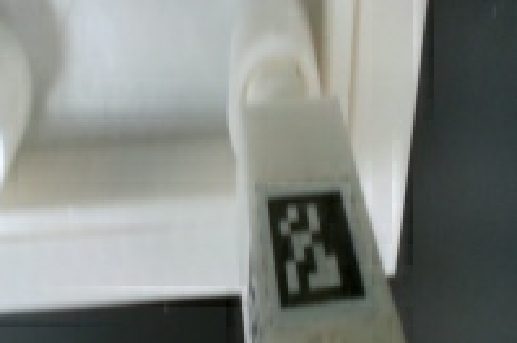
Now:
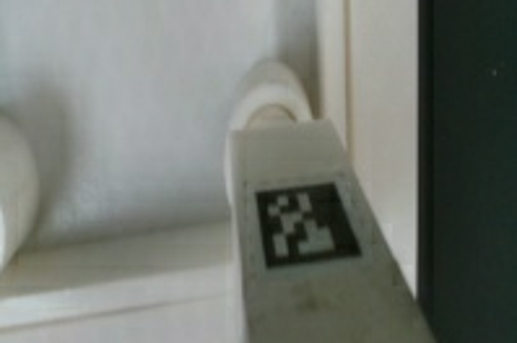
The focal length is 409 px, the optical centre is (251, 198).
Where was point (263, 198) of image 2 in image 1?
[274, 209]
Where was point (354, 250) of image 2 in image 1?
[358, 290]
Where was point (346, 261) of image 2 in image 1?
[352, 304]
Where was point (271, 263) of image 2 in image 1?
[285, 302]
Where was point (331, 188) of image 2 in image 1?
[337, 198]
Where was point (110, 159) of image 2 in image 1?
[106, 67]
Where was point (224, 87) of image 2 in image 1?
[225, 4]
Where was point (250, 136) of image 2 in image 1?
[258, 112]
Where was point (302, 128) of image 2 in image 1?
[311, 109]
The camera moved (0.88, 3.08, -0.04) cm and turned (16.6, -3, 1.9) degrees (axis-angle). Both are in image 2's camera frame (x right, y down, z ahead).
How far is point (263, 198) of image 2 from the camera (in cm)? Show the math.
Same point in image 1: (274, 209)
Lens distortion: small
Without the rotation = (274, 209) rotated by (-16.6, 3, -1.9) degrees = (300, 331)
Disparity in y = 331 - 198 = 133 px
Pixels from centre = 331 - 198 = 133 px
Depth = (focal length * move down - pixels from centre * move ahead) / disparity = (409 * 3.08 - 133 * (-0.04)) / 133 = (1259.72 - (-5.32)) / 133 = 1265.04 / 133 = 9.5 cm
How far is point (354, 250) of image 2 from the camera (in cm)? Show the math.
Same point in image 1: (358, 290)
Lens distortion: small, but non-square pixels can throw off triangulation
Estimated depth: about 8.5 cm
